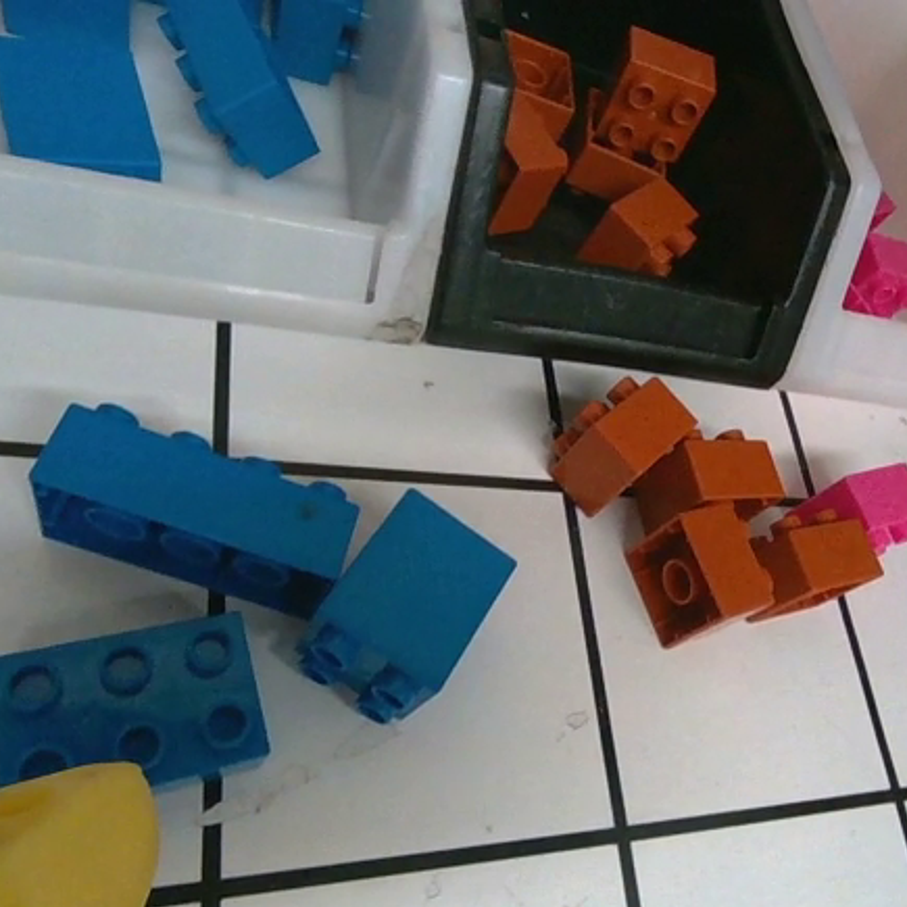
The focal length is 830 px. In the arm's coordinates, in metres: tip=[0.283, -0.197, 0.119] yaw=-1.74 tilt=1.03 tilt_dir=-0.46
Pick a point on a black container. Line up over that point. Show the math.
Black container: at (766, 178)
Spot straight below the gripper: (335, 875)
Gap right in the picture ~ 0.098 m
Gap up in the picture ~ 0.204 m
Picture right, in the arm's axes = (cos(yaw), sin(yaw)) = (cos(-1.74), sin(-1.74)) = (-0.168, -0.986)
Picture up, in the arm's axes = (-sin(yaw), cos(yaw)) = (0.986, -0.168)
Move = gap right * picture right + gap up * picture up = 0.098 * (-0.168, -0.986) + 0.204 * (0.986, -0.168) = (0.185, -0.131) m
Goal = tip + move = (0.283, -0.197) + (0.185, -0.131) = (0.468, -0.328) m
Length of the move = sqrt(0.185**2 + (-0.131)**2) = 0.227 m
Lined up already (within 0.02 m)? 0.227 >= 0.02, so no
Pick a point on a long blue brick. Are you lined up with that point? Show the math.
Long blue brick: at (390, 634)
Spot straight below the gripper: (335, 875)
Gap right in the picture ~ -0.001 m
Gap up in the picture ~ 0.046 m
Picture right, in the arm's axes = (cos(yaw), sin(yaw)) = (cos(-1.74), sin(-1.74)) = (-0.168, -0.986)
Picture up, in the arm's axes = (-sin(yaw), cos(yaw)) = (0.986, -0.168)
Move = gap right * picture right + gap up * picture up = -0.001 * (-0.168, -0.986) + 0.046 * (0.986, -0.168) = (0.046, -0.007) m
Goal = tip + move = (0.283, -0.197) + (0.046, -0.007) = (0.329, -0.204) m
Length of the move = sqrt(0.046**2 + (-0.007)**2) = 0.047 m
Lined up (within 0.02 m)? 0.047 >= 0.02, so no
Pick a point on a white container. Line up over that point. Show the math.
White container: at (330, 244)
Spot straight below the gripper: (335, 875)
Gap right in the picture ~ -0.028 m
Gap up in the picture ~ 0.136 m
Picture right, in the arm's axes = (cos(yaw), sin(yaw)) = (cos(-1.74), sin(-1.74)) = (-0.168, -0.986)
Picture up, in the arm's axes = (-sin(yaw), cos(yaw)) = (0.986, -0.168)
Move = gap right * picture right + gap up * picture up = -0.028 * (-0.168, -0.986) + 0.136 * (0.986, -0.168) = (0.139, 0.005) m
Goal = tip + move = (0.283, -0.197) + (0.139, 0.005) = (0.422, -0.192) m
Length of the move = sqrt(0.139**2 + 0.005**2) = 0.139 m
Lined up already (within 0.02 m)? 0.139 >= 0.02, so no
